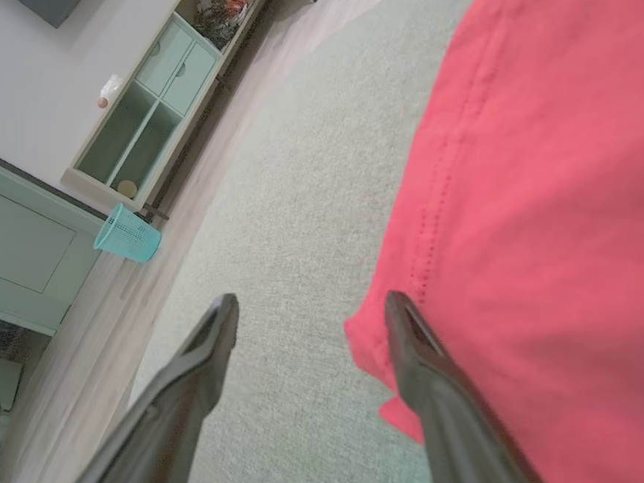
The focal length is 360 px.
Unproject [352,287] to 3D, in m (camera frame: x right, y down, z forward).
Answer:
(0.014, 0.021, 0.167)

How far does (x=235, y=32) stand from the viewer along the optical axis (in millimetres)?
2290

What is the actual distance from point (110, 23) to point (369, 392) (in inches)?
104.74

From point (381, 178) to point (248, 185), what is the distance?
0.17 m

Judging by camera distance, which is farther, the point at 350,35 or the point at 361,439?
the point at 350,35

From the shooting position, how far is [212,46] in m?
2.13

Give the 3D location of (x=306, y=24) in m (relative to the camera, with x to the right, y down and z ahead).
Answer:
(-0.078, -1.054, 1.849)

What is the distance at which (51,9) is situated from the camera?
1.88m

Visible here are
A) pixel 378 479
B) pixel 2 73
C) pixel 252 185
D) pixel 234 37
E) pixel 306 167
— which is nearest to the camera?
pixel 378 479

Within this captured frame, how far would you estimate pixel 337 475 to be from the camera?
13.3 centimetres

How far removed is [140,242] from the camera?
1797mm

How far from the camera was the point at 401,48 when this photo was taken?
0.25 m

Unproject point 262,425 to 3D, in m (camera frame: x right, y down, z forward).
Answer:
(-0.030, 0.092, 0.174)

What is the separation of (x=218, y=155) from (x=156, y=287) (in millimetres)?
724

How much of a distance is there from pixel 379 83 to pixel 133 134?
205.9 centimetres

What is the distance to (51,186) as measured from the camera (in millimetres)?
1961

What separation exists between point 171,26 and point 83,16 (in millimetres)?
533

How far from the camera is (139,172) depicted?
197.9cm

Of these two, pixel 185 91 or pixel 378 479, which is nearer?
pixel 378 479

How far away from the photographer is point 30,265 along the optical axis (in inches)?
97.97

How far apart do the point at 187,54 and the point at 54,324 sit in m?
2.19

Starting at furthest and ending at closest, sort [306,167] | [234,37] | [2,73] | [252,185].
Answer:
[234,37] > [2,73] > [252,185] > [306,167]
